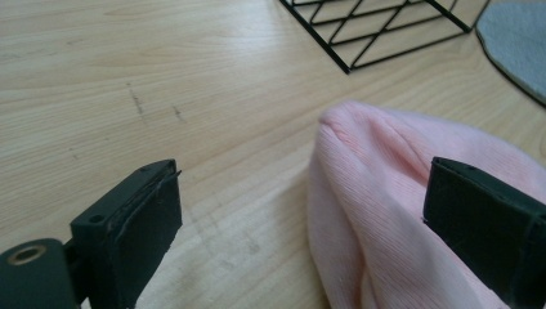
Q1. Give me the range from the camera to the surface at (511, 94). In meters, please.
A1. Roughly 0.264 meters from the viewpoint.

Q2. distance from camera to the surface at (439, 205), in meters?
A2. 0.089 meters, roughly.

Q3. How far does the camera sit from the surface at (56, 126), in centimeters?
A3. Estimated at 16.3 centimeters.

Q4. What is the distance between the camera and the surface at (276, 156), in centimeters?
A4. Approximately 18.1 centimeters.

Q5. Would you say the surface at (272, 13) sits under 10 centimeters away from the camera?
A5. No.

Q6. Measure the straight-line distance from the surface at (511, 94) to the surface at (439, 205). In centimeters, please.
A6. Roughly 25.8 centimeters.

